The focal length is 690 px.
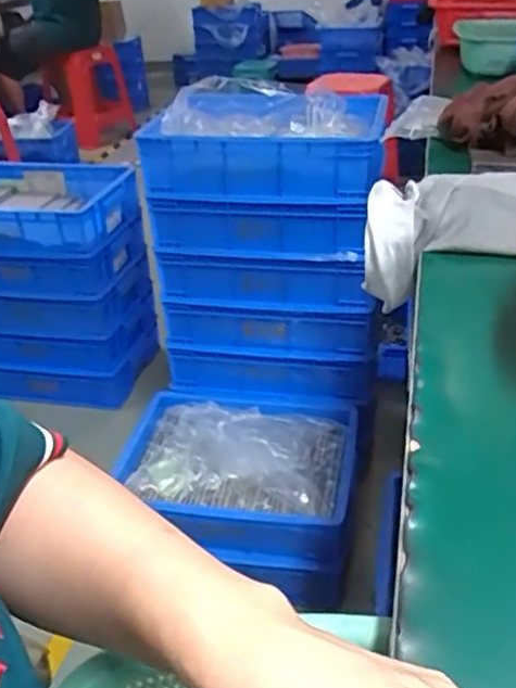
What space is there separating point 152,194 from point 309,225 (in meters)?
0.273

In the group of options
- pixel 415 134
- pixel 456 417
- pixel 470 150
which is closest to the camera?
pixel 456 417

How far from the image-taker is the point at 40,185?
1.644 m

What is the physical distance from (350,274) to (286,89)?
36.9 centimetres

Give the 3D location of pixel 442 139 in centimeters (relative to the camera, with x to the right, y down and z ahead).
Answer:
(25.0, -27.8, 91.5)

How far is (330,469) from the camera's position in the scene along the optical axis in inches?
47.09

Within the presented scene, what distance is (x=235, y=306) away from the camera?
1.262 metres

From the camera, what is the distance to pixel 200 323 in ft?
4.248

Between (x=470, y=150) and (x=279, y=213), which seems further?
(x=279, y=213)

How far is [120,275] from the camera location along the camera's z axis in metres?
1.606

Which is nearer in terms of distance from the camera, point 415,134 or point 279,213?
point 415,134

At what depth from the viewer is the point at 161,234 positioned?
1.201 m

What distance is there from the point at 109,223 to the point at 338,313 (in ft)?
1.952

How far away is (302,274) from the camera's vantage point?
3.928ft

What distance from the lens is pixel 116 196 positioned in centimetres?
154.2

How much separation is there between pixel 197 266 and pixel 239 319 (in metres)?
0.131

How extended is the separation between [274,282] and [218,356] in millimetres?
198

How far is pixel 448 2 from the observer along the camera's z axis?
4.759ft

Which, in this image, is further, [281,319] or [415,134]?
[281,319]

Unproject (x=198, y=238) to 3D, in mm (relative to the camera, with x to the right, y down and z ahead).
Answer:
(-104, -184, 1192)

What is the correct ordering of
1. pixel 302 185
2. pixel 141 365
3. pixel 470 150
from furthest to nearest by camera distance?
1. pixel 141 365
2. pixel 302 185
3. pixel 470 150

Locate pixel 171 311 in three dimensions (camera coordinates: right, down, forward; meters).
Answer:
(-0.161, -0.060, 1.283)

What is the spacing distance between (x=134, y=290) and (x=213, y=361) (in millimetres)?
434
